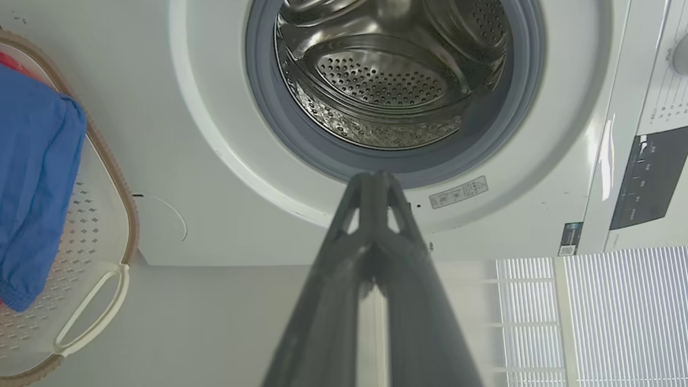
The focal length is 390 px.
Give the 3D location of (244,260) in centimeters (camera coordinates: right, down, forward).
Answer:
(-16.4, 11.0, 66.8)

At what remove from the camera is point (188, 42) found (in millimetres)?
456

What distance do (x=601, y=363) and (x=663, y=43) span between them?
1.894 m

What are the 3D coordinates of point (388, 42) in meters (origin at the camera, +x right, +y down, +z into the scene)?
(0.093, -0.322, 0.794)

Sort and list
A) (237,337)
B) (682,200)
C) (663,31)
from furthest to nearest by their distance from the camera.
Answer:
(237,337)
(682,200)
(663,31)

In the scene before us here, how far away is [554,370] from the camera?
178.3 cm

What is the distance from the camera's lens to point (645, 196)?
0.497 m

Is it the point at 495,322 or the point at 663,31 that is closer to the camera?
the point at 663,31

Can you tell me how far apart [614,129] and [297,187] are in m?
0.422

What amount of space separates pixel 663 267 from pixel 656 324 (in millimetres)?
266

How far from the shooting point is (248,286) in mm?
1143

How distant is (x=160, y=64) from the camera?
1.515ft

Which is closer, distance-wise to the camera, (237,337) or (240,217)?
(240,217)

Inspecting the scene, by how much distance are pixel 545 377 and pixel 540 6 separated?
191.1 cm

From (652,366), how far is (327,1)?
82.72 inches

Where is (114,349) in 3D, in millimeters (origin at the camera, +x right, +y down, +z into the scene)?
(-375, 254, 679)

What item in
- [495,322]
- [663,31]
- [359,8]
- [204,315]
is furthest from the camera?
[495,322]

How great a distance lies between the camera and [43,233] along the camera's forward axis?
43.2 cm

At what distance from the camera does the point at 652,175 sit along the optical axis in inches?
18.74

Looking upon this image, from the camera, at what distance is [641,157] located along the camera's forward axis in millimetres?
458

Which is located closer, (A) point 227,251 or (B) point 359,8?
(A) point 227,251

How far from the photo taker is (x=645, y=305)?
172.9cm

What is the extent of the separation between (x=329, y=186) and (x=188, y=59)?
0.799 feet
